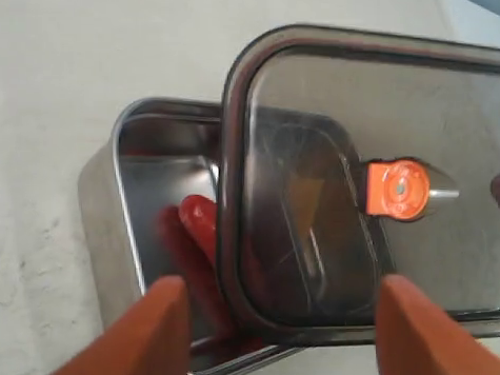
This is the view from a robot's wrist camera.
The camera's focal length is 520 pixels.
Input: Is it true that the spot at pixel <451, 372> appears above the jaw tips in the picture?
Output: No
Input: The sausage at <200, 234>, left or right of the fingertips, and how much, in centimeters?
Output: 5.0 cm to the left
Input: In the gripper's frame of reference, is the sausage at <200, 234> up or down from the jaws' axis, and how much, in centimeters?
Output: 7.4 cm down
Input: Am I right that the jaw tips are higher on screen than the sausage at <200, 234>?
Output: No
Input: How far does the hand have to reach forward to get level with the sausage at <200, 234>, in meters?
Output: Around 0.190 m
